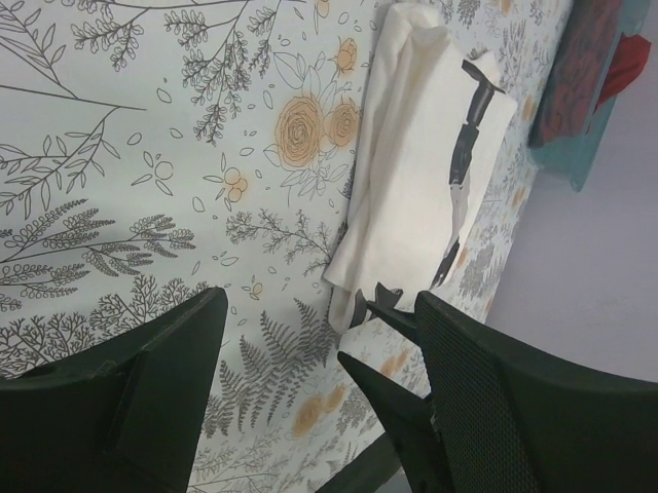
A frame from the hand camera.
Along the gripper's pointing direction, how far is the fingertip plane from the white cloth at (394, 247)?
About 12.0 cm.
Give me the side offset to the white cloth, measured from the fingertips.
5.7 cm to the right.
